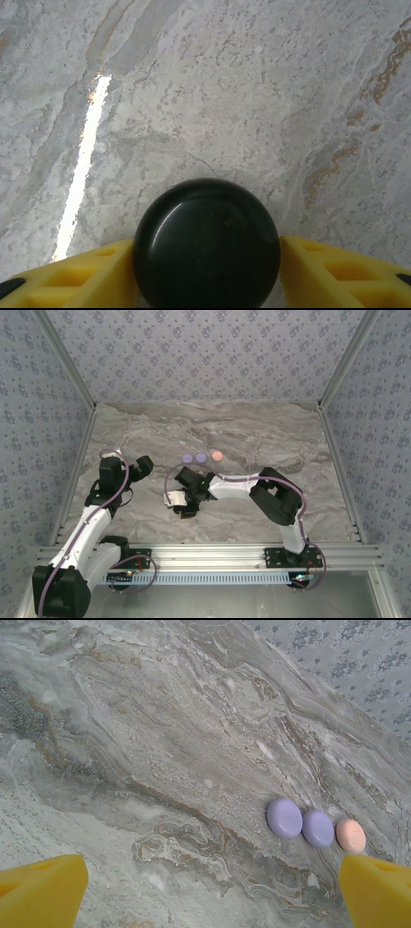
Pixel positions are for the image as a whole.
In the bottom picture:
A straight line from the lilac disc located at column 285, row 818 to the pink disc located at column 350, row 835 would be 12.5 centimeters long.
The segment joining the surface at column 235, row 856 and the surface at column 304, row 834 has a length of 11.1 centimeters.
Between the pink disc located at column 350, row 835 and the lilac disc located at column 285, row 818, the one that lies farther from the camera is the pink disc.
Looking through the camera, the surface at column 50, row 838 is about 19.2 centimeters away.
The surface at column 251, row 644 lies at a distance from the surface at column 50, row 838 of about 42.8 centimeters.
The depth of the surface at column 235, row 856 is 26.8 centimeters.
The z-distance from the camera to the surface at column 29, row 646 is 23.9 centimeters.
